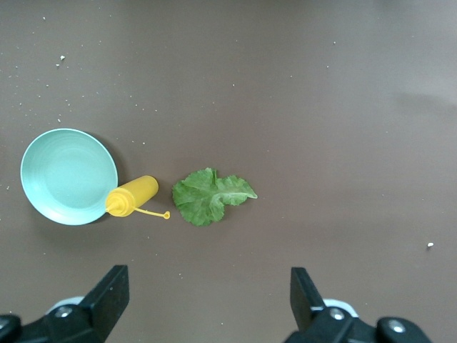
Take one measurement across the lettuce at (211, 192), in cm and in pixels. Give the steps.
True span ~ 14.1 cm
Edge pixels: (179, 212), (237, 177)
Apparent span = sqrt((237 - 179)**2 + (212 - 177)**2) = 68 px
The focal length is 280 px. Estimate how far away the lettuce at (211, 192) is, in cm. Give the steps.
Depth = focal length * true span / apparent span = 280 * 14.1 / 68 = 58.1 cm
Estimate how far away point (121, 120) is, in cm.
55.6
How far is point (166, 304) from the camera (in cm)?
62.0
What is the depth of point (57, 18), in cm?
52.8
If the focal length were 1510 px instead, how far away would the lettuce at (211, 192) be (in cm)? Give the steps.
Depth = focal length * true span / apparent span = 1510 * 14.1 / 68 = 313.1 cm
